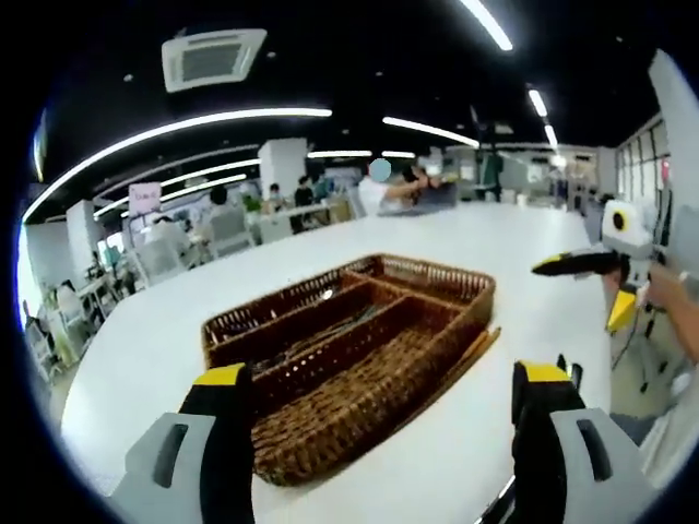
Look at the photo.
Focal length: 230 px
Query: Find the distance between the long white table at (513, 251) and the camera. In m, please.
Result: ~0.53 m
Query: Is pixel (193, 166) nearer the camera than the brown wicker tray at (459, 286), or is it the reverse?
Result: the brown wicker tray at (459, 286)
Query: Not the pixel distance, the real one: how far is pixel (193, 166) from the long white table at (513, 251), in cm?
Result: ~533 cm
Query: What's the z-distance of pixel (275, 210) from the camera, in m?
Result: ~2.96 m
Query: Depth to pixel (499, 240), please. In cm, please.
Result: ~63 cm
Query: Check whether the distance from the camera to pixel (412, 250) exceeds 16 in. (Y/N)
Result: Y
